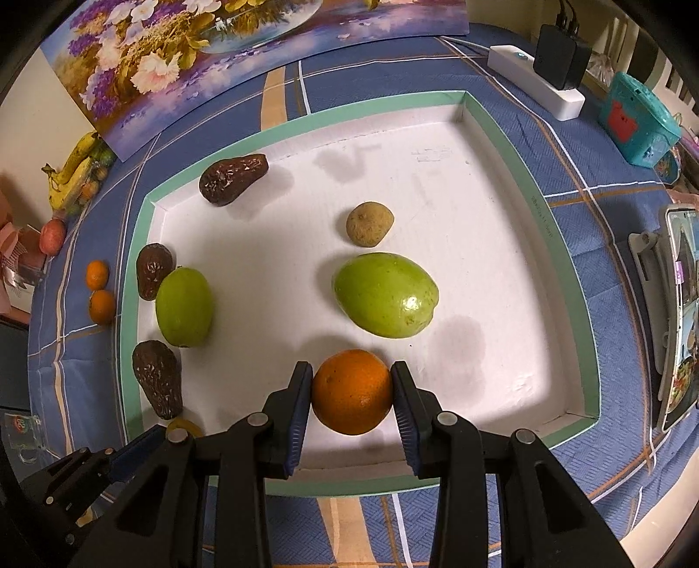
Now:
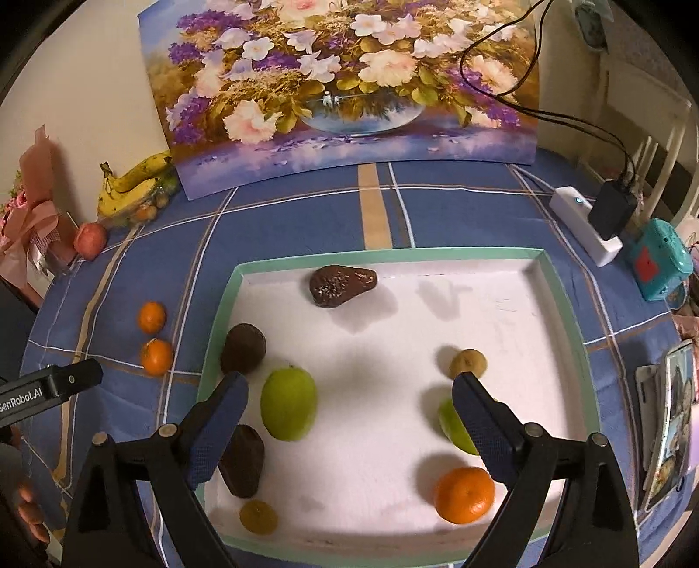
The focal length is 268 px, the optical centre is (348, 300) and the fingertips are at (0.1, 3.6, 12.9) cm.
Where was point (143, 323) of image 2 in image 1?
[89, 283]
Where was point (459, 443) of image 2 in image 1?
[353, 316]
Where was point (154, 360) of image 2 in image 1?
[99, 311]
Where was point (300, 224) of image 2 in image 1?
[207, 140]
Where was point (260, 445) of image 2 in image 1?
[170, 359]
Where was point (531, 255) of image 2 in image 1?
[453, 99]
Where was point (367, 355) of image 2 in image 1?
[260, 239]
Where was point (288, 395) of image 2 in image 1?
[171, 295]
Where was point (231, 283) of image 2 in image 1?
[143, 213]
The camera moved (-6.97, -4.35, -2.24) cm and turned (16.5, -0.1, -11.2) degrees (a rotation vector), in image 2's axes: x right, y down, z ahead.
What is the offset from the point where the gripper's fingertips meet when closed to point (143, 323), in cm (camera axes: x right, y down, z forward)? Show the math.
Match in image 1: (89, 283)
Lens distortion: too large to triangulate
Depth ≈ 22.6 cm
Right of the camera ≈ -22.1 cm
Down from the camera ≈ 2.5 cm
Offset = (right, down, depth) - fingertips = (-22.1, 2.5, 22.6) - (0.1, 3.6, 12.9) = (-22.2, -1.1, 9.7) cm
Between the fingers? no
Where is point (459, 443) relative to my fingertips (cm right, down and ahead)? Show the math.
Match in image 1: (353, 316)
Lens distortion: too large to triangulate
Depth ≈ 13.9 cm
Right of the camera ≈ 6.9 cm
Down from the camera ≈ 8.9 cm
Offset = (right, down, depth) - fingertips = (6.9, 8.9, 13.9) - (0.1, 3.6, 12.9) = (6.8, 5.3, 1.0) cm
Between the fingers? no
